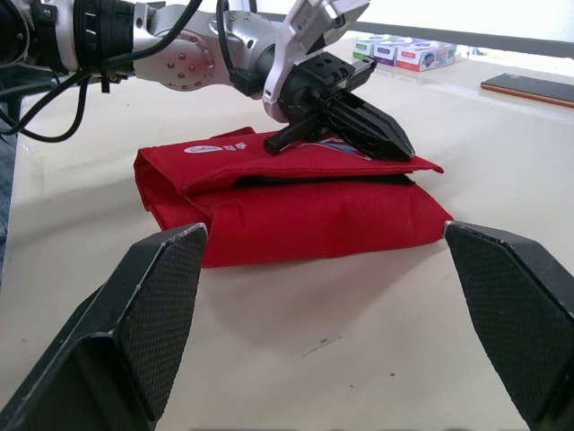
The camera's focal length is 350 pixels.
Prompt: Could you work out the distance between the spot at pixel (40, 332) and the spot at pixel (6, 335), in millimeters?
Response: About 21 millimeters apart.

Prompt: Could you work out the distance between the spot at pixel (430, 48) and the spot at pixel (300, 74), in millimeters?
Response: About 447 millimeters apart.

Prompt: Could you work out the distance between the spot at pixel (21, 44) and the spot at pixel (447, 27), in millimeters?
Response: About 850 millimeters apart.

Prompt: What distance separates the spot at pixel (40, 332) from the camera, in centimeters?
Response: About 20.6 centimeters.

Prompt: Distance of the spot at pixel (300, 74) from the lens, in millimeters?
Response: The depth is 258 millimeters.

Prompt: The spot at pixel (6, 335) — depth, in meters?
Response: About 0.206 meters.

